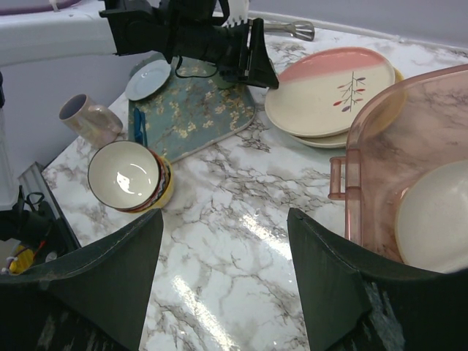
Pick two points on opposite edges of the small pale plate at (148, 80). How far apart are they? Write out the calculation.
Actual span ≈ 14.5 cm
Edge pixels: (126, 97), (168, 63)
Span in pixels = √((168 − 126)² + (97 − 63)²) = 54 px
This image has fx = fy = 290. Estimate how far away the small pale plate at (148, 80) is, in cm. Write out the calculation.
Distance = focal length × actual span / span in pixels = 290 × 14.5 / 54 = 77.9 cm
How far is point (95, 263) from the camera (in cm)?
8.1
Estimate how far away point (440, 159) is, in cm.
40.0
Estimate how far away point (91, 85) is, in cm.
82.1
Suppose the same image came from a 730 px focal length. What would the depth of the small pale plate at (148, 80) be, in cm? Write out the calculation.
Distance = focal length × actual span / span in pixels = 730 × 14.5 / 54 = 196.0 cm
